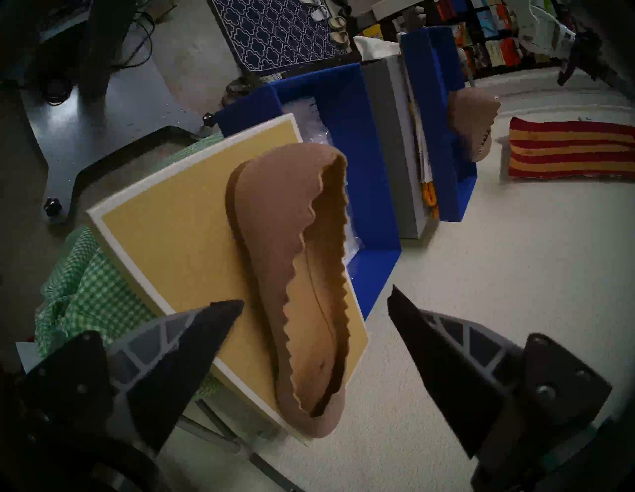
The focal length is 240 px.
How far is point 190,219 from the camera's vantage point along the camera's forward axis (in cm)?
11.8

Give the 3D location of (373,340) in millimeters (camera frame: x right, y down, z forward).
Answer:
(94, 159, 373)

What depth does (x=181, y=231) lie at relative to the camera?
0.115 metres

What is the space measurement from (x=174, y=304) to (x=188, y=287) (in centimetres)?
1.1

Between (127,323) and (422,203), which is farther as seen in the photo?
(422,203)

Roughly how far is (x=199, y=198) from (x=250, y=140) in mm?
51

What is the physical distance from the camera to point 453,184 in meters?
0.363

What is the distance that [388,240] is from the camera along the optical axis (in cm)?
40.8

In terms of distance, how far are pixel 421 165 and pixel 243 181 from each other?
0.319 meters

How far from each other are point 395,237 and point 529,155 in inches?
20.17

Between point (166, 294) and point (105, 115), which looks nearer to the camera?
point (166, 294)

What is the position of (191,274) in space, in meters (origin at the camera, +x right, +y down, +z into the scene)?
(-0.063, 0.018, 0.120)

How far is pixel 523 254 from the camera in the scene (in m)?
0.362

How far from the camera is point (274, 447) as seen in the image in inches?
11.65

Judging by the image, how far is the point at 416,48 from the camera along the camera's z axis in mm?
277

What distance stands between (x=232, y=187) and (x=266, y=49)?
1.609 metres

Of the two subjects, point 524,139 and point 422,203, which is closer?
point 422,203

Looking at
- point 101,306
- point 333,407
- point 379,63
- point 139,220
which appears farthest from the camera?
point 379,63

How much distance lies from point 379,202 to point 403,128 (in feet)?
0.365

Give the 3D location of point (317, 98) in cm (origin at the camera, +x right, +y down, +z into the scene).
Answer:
(0.5, -19.3, 31.6)

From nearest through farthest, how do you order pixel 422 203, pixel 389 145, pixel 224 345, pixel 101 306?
pixel 224 345 → pixel 101 306 → pixel 389 145 → pixel 422 203

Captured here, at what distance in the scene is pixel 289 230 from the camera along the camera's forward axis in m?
0.119

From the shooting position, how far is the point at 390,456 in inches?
9.23
